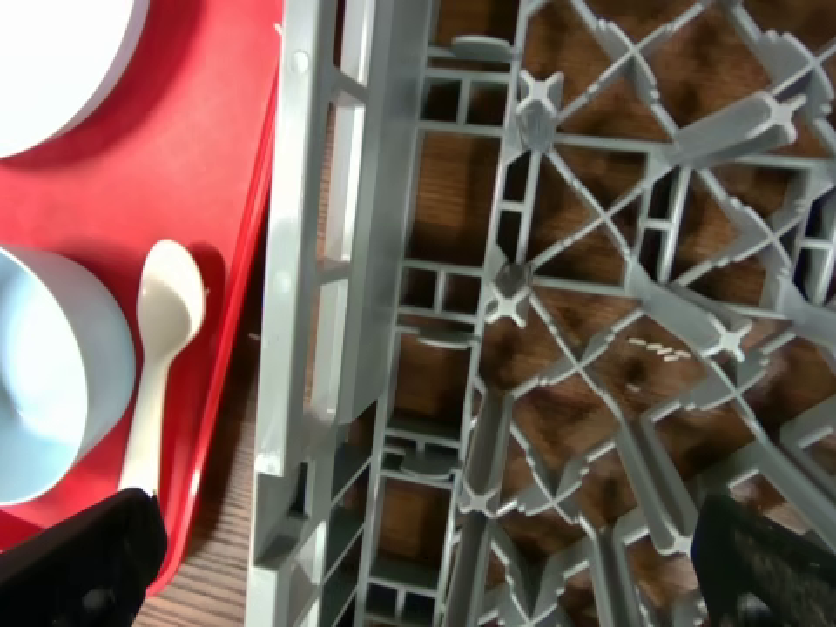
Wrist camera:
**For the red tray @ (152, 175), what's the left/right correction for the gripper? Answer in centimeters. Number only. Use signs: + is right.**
-12

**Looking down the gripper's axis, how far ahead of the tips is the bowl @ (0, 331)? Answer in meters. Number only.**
0.18

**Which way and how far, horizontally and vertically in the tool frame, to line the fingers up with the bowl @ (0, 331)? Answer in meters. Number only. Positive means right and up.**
(-0.21, -0.05)

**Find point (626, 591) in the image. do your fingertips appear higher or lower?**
higher

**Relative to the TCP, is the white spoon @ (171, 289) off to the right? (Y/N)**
N

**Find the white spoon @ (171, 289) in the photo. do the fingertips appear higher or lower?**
lower

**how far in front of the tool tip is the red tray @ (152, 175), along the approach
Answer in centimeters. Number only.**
18

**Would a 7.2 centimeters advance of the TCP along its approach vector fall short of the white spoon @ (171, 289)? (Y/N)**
Y

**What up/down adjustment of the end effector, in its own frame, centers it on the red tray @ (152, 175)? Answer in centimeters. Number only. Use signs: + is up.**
2

